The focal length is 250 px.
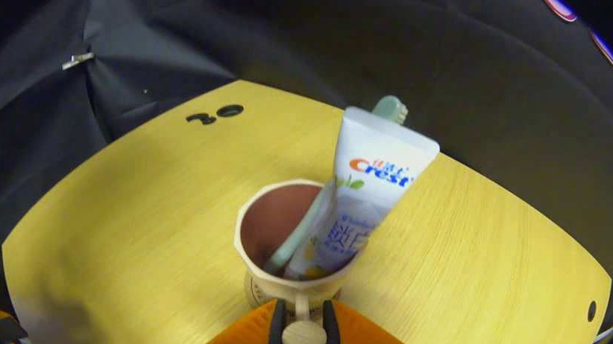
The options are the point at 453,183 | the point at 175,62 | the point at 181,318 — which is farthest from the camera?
the point at 175,62

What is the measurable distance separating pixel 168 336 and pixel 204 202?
18.2cm

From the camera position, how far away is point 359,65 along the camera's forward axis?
322 millimetres

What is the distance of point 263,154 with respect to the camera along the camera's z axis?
34.4 centimetres

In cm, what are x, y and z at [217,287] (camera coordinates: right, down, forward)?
(-8.6, 12.3, 19.3)

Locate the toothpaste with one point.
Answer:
(368, 199)

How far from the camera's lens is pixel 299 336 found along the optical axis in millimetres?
91

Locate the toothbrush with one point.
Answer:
(302, 224)

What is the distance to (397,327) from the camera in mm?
161

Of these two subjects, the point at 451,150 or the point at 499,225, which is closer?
the point at 499,225

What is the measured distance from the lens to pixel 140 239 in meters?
0.227

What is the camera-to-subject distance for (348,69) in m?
0.343

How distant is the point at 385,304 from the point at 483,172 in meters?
0.281

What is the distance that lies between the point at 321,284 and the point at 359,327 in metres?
0.034

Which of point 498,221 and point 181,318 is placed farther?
point 498,221

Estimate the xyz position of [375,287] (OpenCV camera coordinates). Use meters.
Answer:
(0.066, 0.121, 0.195)

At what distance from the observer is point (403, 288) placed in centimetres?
19.1

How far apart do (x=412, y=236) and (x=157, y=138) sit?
0.451 metres

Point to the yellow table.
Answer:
(138, 235)

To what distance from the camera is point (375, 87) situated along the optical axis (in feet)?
1.103
